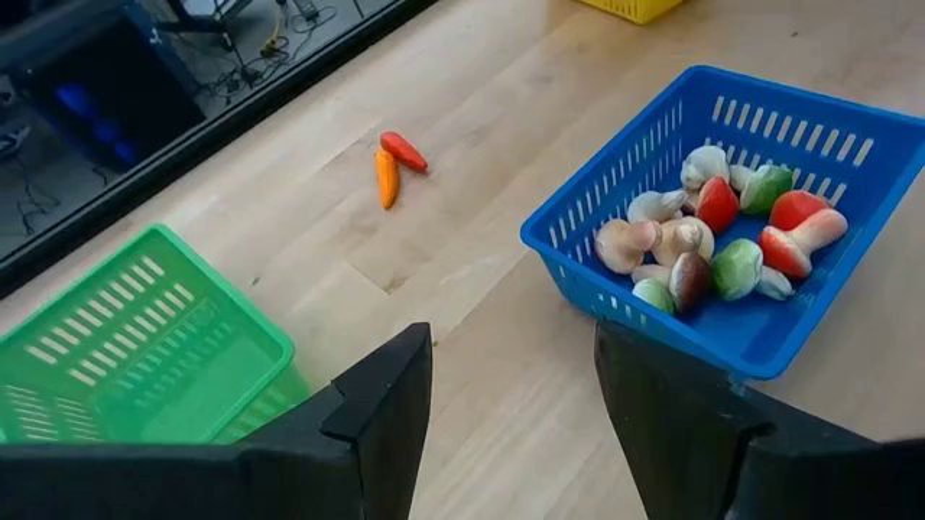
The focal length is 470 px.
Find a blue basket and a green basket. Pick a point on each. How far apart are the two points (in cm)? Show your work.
Blue basket: pixel (580, 247), depth: about 24.6 cm
Green basket: pixel (138, 347), depth: about 28.5 cm
Difference in the image plane: about 26.8 cm
Depth difference = 28.5 - 24.6 = 3.9 cm
Straight-line distance = sqrt(difference in the image plane^2 + depth difference^2) = sqrt(26.8^2 + 3.9^2) = 27.1 cm
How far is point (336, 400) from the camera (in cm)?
6.7
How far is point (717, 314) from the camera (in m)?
0.224
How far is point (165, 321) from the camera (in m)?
0.292
